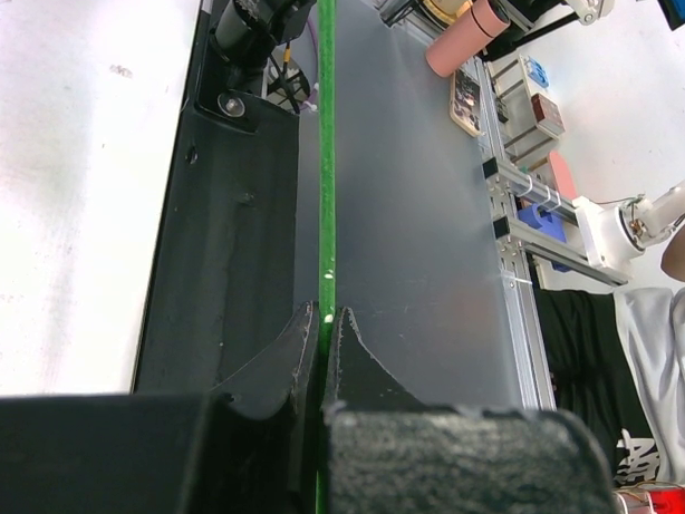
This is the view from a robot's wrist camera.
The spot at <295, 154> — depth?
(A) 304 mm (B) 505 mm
B

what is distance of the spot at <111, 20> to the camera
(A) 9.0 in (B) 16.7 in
B

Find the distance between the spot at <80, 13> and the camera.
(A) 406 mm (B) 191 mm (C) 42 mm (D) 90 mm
A

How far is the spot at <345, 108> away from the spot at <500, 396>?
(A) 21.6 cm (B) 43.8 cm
B

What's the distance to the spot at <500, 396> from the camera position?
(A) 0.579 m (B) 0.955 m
A

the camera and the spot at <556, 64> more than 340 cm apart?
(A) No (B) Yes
A

